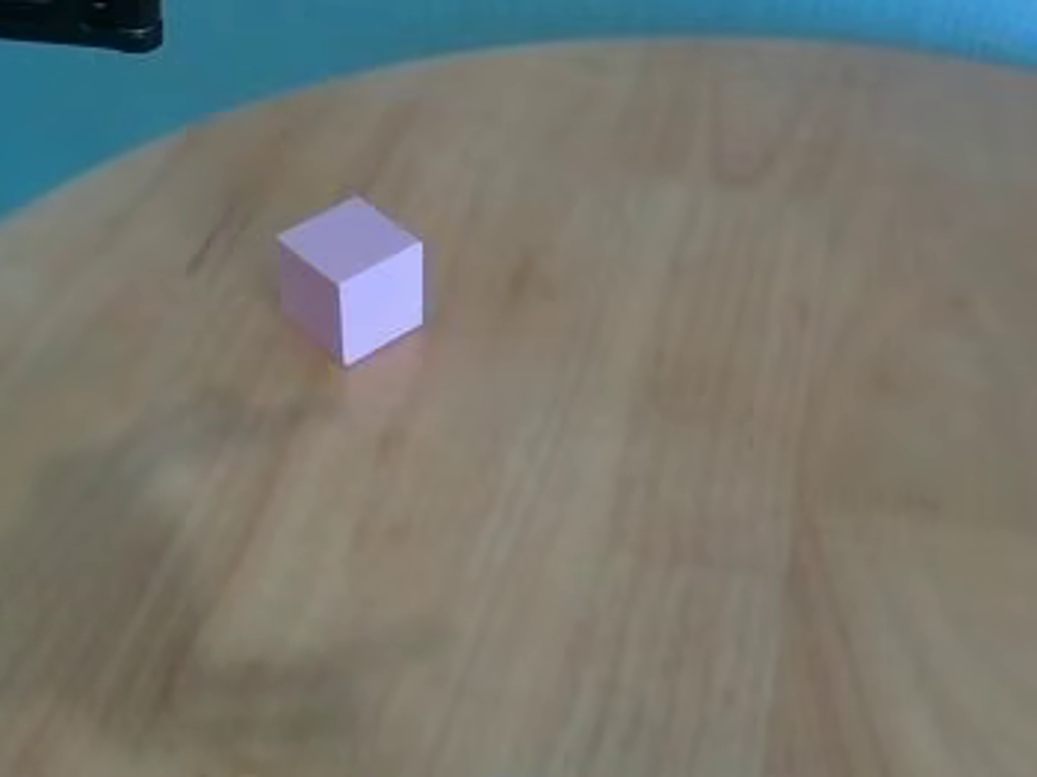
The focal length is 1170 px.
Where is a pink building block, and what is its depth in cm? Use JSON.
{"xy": [353, 264], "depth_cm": 32.3}
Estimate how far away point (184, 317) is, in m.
0.36
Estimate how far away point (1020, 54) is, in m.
0.45
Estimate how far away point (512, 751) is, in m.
0.26
